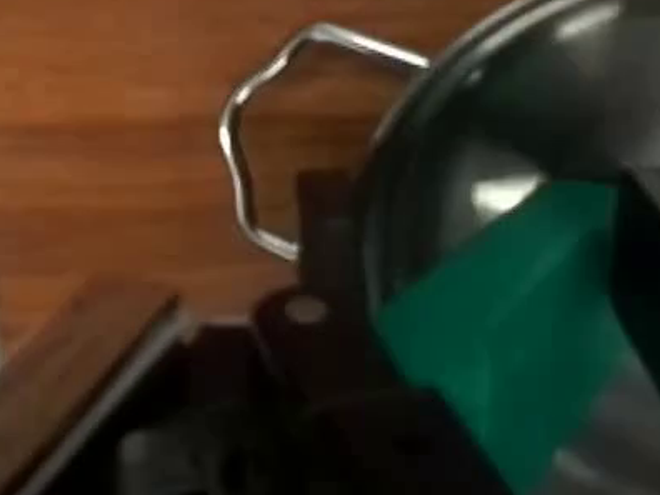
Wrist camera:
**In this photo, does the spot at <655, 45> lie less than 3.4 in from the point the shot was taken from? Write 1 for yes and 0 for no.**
0

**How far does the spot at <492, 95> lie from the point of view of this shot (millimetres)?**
175

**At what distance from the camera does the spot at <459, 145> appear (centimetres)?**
17.8

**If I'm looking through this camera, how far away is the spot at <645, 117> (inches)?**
7.0

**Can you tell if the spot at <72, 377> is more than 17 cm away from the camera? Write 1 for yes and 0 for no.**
0

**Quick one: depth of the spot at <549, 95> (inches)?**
6.9

